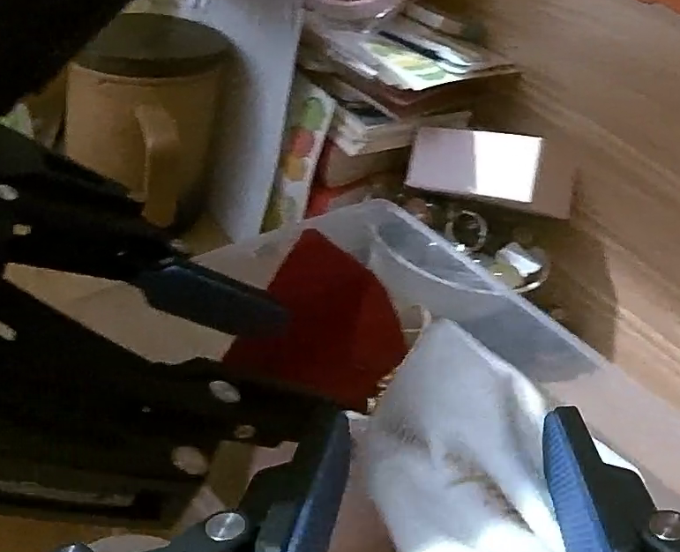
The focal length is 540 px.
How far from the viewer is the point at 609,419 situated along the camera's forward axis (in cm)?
20.5

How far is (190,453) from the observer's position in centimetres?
9.9

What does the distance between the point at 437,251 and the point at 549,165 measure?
7.5cm

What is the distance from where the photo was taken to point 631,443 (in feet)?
0.66

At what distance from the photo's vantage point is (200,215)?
337 mm

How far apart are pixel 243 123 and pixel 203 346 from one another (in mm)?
137

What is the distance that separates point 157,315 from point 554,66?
25.1 cm

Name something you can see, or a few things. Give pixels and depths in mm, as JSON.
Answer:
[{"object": "white bag", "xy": [486, 496], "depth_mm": 106}, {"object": "red pouch", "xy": [327, 320], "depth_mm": 224}]

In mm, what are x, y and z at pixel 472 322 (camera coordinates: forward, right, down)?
(245, 60, 21)

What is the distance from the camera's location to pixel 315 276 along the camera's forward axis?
225mm

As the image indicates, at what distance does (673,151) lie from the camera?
9.90 inches

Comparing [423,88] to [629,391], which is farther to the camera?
[423,88]

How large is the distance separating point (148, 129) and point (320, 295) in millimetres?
111

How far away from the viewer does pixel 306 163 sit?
28.4cm

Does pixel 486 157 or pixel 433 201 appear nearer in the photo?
pixel 486 157

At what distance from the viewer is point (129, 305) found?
21.0 centimetres

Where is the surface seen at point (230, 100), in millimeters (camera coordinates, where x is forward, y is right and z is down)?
(296, -65, -98)

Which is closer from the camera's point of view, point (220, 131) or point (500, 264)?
point (500, 264)
